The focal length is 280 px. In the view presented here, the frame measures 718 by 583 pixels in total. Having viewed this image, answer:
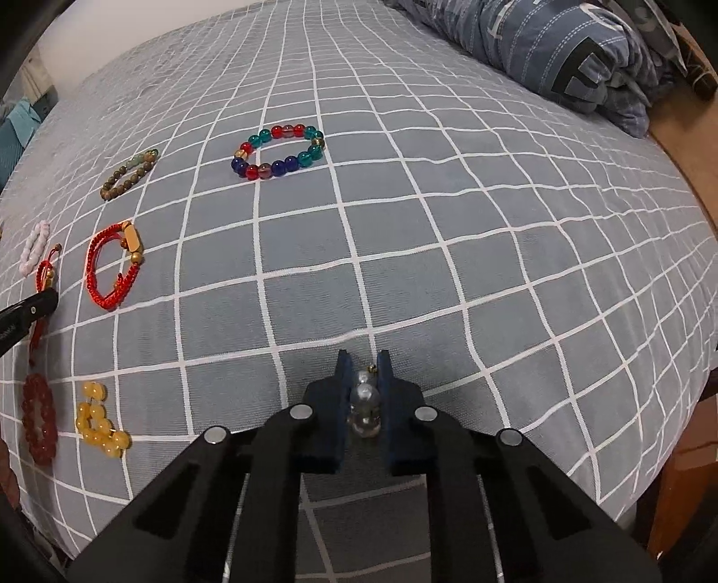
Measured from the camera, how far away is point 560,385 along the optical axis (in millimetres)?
114

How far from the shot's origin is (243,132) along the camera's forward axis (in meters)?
0.185

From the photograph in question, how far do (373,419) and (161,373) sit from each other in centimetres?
10.5

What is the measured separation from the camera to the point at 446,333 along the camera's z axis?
0.125 meters

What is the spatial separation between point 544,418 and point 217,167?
257 mm

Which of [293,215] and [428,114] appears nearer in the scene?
[293,215]

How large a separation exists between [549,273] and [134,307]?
24.6cm

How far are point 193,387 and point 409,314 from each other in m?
0.108

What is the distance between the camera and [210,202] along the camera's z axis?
0.150 m

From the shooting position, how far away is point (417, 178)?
0.167 meters

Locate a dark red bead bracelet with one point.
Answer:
(39, 419)

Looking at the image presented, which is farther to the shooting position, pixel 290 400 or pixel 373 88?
pixel 373 88

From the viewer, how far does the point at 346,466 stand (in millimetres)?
94

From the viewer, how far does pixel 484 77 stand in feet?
1.004

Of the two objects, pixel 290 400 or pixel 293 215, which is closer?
pixel 290 400

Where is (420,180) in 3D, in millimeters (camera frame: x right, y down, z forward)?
(35, -72, 167)

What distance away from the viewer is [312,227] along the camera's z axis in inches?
5.70

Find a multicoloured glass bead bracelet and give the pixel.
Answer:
[278,152]

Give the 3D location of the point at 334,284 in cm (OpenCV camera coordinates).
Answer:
(-1.5, -0.4, 13.2)

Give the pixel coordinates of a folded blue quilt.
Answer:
[570,49]

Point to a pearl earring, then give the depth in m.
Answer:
(365, 396), 0.101 m
